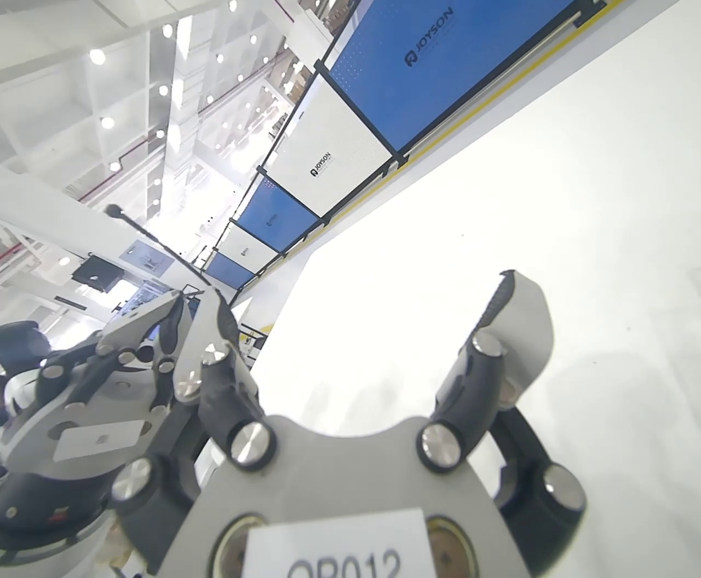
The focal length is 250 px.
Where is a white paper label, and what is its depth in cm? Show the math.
Location: (340, 542)
Endpoints: (246, 543), (429, 543)
Apparent size = 429 - 246 = 183 px
Physical size ≈ 3.3 cm
Depth = focal length * physical size / apparent size = 250 * 3.3 / 183 = 4.5 cm
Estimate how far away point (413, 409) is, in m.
0.23
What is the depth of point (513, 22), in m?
1.50
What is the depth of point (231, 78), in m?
5.29
